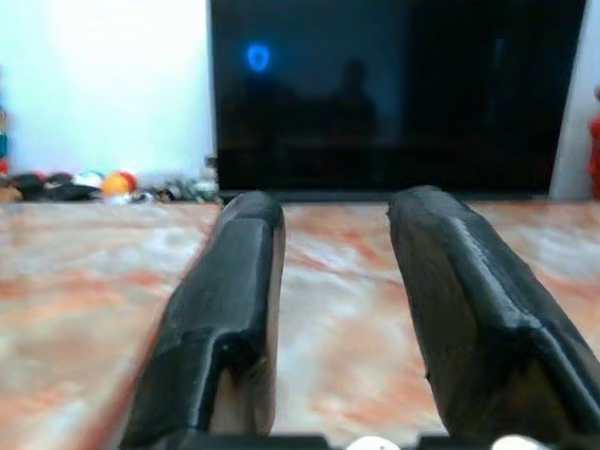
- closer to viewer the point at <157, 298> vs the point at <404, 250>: The point at <404, 250>.
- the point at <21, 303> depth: 486 mm.
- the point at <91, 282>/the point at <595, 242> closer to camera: The point at <91, 282>.
